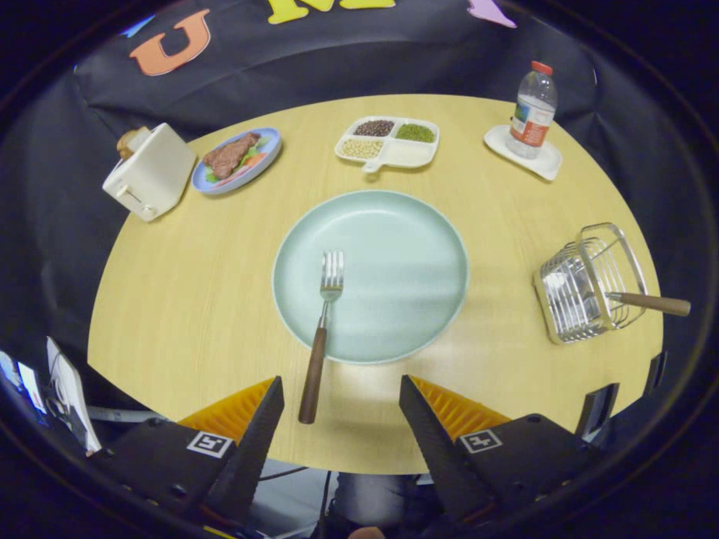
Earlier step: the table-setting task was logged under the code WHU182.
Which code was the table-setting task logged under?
The task was logged under the code WHU182.
Camera-wise, the fork near (323, 329) or the pale green plate near (409, 221), which is closer?
the fork
Please estimate how far the pale green plate near (409, 221) lies from point (302, 169).
approximately 215mm
Estimate the distance from the camera to point (317, 377).
approximately 180mm
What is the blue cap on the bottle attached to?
The bottle's cap is red, not blue.
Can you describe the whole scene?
A light wooden table is laid out with a large pale green plate in the middle and a fork resting across its edge. Around it are a white toaster, a plate of meat, a divided dish of beans or grains, a bottle on a small white dish and a wire basket holding a utensil. Two gripper fingers with orange pads reach in from the bottom, and dark cloth hangs behind the table.
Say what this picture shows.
It shows a robot's gripper fingers in front of a round-edged table set with a plate, a fork, food dishes, a toaster, a bottle and a wire basket.
how far away is point (302, 169) from the camera in this shot
approximately 373mm
